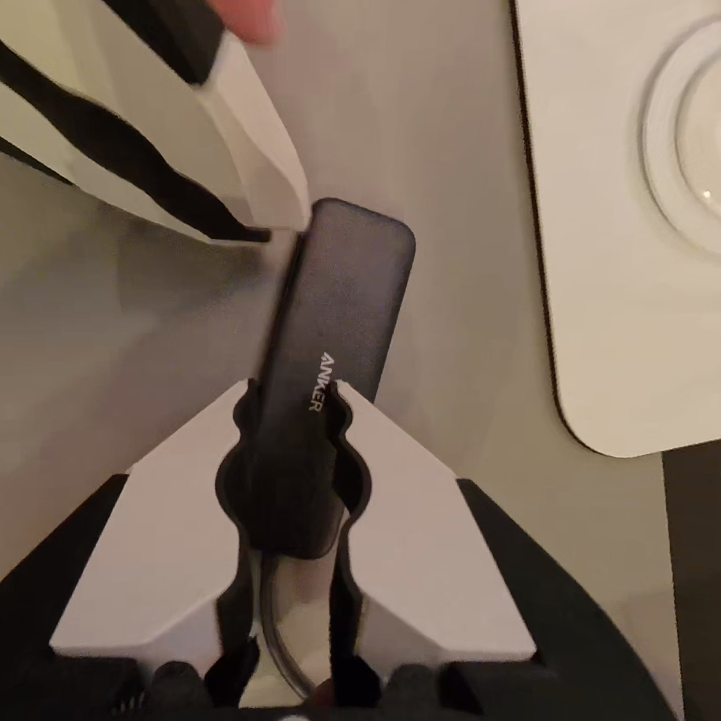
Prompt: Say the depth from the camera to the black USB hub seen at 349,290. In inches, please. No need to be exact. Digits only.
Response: 6

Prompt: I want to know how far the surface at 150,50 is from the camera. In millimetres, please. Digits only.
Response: 85

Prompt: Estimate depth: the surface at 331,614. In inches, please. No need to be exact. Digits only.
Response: 6

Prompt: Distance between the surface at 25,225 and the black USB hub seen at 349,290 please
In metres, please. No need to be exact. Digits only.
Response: 0.11

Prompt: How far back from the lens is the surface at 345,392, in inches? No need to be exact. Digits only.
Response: 5

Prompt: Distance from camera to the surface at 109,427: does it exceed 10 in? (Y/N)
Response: N

